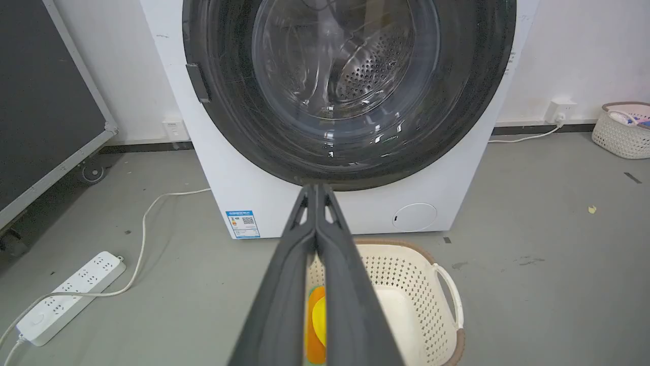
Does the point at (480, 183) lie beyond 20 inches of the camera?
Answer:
yes
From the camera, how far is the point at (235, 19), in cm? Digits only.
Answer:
36.2
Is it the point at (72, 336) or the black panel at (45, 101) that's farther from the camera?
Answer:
black panel at (45, 101)
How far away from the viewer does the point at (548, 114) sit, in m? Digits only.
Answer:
1.011
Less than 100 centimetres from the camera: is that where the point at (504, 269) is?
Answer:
yes
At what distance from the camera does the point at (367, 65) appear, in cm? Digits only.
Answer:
44.9
